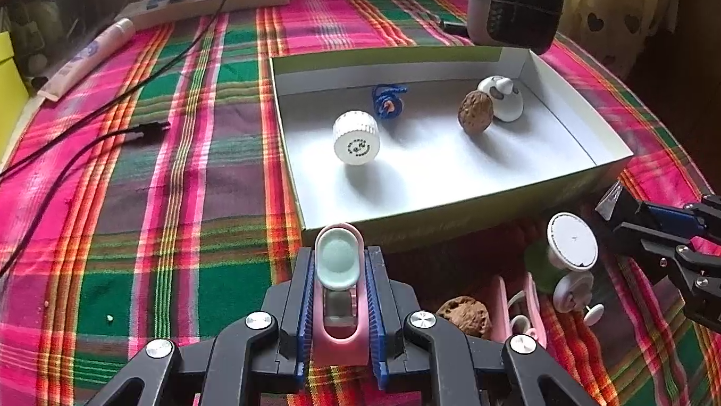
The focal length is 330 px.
Q1. Which way should a wrist camera swing, right or left, to re-center its view from the walnut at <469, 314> to the pink clip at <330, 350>?
A1. Left

Q2. Where should a robot be, left or right of the plaid cloth at <144, 240>, to push it away from the side edge of the picture it's nearest?
A2. Left

Q3. Someone sharing the camera's viewpoint is told to glance toward the walnut. With 12 o'clock straight ahead, should they glance nearer 3 o'clock or 9 o'clock?
A3. 3 o'clock

Q4. Trimming the image upward from its lower edge, which of the white round gadget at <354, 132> or the walnut is the first to be trimmed off?
A4. The walnut

Q5. In a horizontally flipped print of this photo, which half, right or left, should you tell a friend to check for the part of the plaid cloth at <144, 240>?
A5. Right

